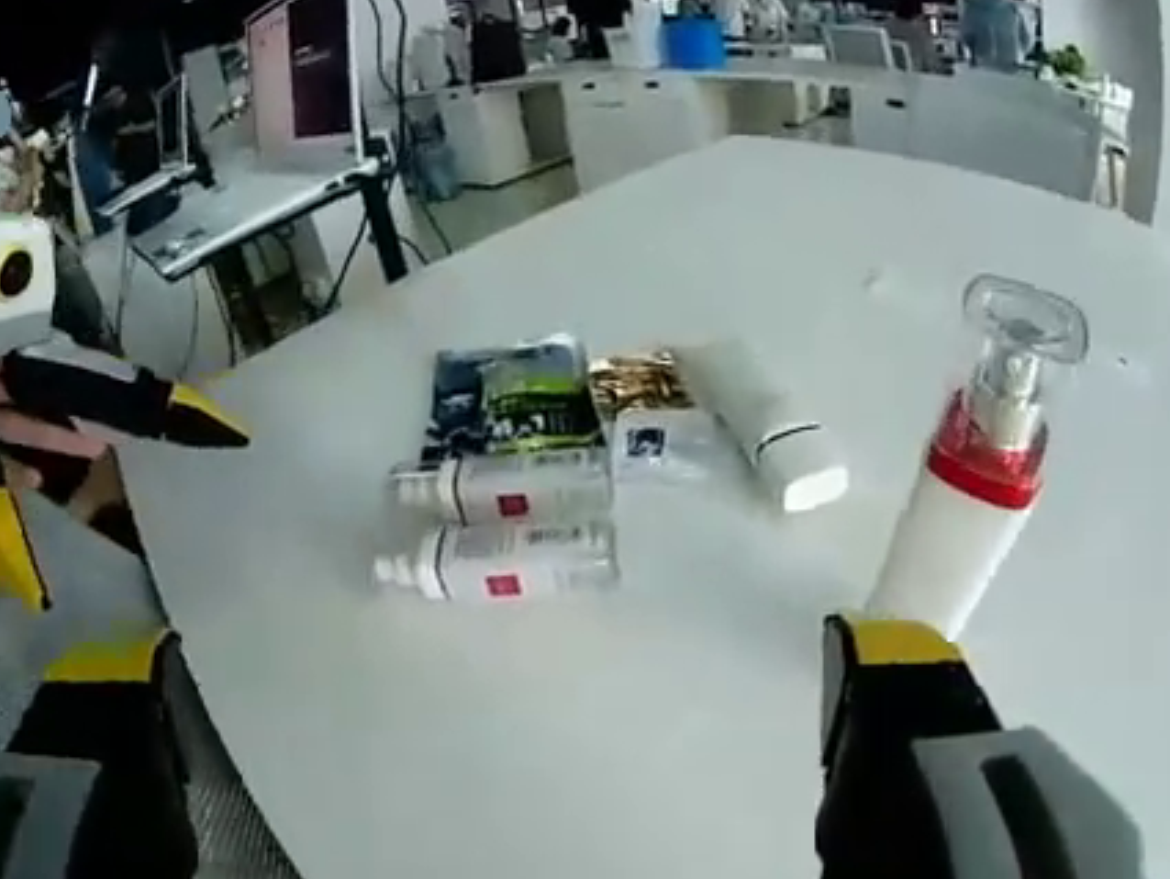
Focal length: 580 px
- width of the white bottle at (485, 563): 37 mm
- the white bottle at (485, 563) observed depth: 253 mm
